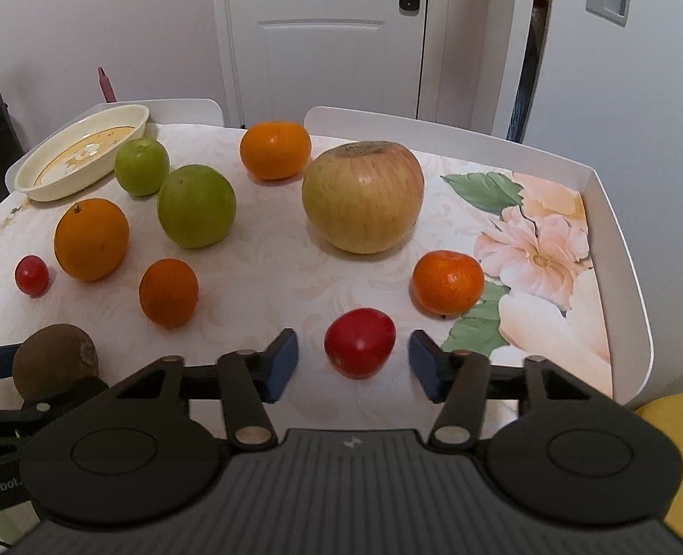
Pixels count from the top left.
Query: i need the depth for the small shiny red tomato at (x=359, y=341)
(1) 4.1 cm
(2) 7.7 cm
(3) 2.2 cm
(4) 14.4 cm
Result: 4
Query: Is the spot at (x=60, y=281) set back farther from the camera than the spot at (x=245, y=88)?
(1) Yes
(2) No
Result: 2
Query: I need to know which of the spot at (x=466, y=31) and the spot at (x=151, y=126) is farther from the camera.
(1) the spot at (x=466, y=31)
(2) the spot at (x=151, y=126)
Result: 1
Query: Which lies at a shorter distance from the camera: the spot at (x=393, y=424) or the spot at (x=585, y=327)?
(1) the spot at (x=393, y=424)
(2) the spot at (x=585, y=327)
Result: 1
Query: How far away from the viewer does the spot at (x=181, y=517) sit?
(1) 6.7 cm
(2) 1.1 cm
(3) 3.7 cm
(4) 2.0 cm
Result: 3
